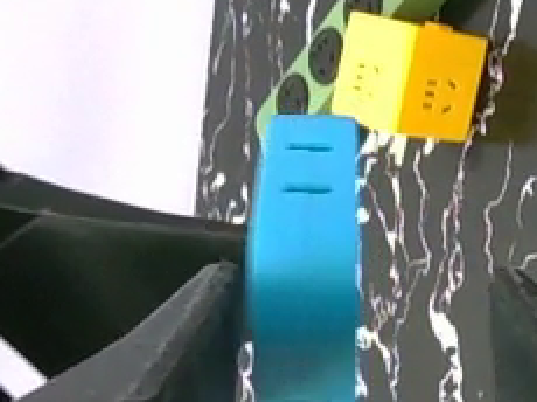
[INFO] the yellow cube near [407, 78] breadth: 0.08 m
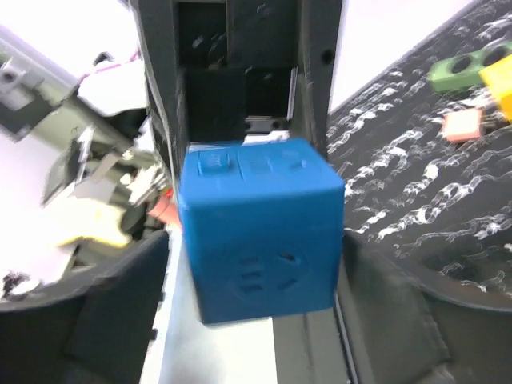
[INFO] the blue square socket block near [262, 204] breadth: 0.06 m
